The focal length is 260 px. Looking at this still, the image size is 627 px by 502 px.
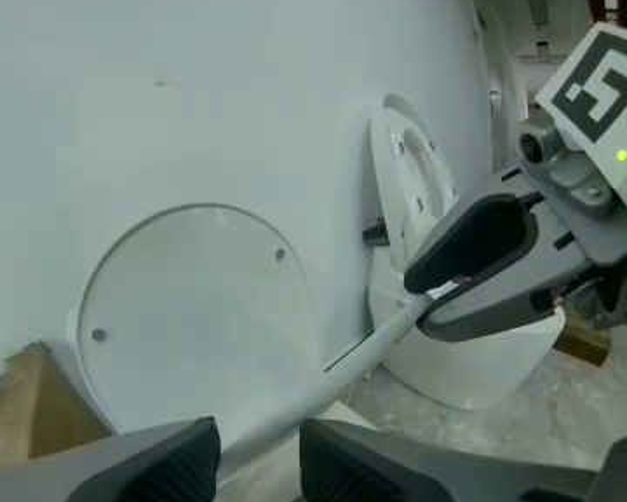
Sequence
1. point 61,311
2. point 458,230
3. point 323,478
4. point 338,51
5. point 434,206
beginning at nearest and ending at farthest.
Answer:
point 323,478 → point 458,230 → point 61,311 → point 338,51 → point 434,206

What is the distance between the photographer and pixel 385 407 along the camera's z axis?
877 millimetres

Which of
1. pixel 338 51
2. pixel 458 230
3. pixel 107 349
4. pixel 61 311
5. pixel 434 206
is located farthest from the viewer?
pixel 434 206

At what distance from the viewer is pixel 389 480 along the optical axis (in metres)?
0.047

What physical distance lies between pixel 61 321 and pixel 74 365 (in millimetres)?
97

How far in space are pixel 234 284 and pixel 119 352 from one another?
178 millimetres

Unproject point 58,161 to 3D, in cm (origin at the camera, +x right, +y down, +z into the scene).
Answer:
(-41.8, -17.3, 31.3)

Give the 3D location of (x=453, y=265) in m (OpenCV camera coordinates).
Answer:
(0.108, 0.009, 0.198)

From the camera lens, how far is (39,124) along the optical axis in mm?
279

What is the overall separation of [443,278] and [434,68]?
1.598 m

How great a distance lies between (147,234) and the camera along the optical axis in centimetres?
26.8

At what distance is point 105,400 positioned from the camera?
0.227m

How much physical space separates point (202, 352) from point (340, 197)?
65.6cm

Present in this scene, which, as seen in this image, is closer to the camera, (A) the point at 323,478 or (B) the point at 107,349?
(A) the point at 323,478

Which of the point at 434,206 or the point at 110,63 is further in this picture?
the point at 434,206

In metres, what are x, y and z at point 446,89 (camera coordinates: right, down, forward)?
(0.807, -0.950, 1.437)

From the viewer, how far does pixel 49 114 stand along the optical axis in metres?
0.289

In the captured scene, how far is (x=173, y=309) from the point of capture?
0.293 metres

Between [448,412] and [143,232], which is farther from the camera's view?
[448,412]

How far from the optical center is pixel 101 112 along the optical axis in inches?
13.99

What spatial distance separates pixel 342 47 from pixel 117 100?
27.86 inches

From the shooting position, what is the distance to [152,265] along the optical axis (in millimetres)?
273

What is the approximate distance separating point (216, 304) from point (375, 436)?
303 mm
